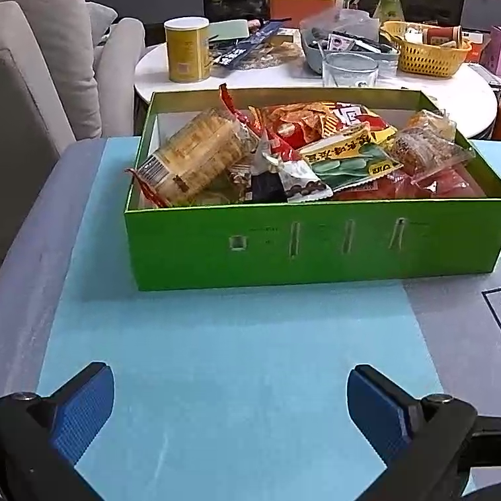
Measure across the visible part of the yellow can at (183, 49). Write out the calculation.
Physical size ≈ 7.9 cm
Edge pixels: (167, 51), (209, 48)
Size in pixels = √((209 - 167)² + (51 - 48)²) = 42 px
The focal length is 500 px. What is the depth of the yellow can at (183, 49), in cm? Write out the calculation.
Distance from the camera = focal length · physical size / size in pixels = 500 · 7.9 / 42 = 94.0 cm
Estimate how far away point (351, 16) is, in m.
0.999
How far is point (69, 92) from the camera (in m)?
0.595
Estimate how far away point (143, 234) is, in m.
0.317
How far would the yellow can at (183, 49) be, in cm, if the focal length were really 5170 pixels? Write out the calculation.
Distance from the camera = focal length · physical size / size in pixels = 5170 · 7.9 / 42 = 972.5 cm
